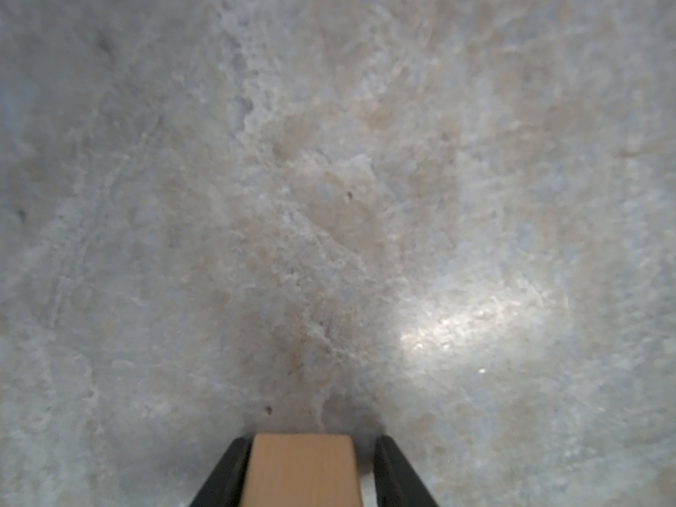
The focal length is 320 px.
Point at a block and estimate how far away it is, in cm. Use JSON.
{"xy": [300, 504], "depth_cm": 7.2}
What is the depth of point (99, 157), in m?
0.076
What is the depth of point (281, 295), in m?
0.084
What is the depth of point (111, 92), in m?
0.072
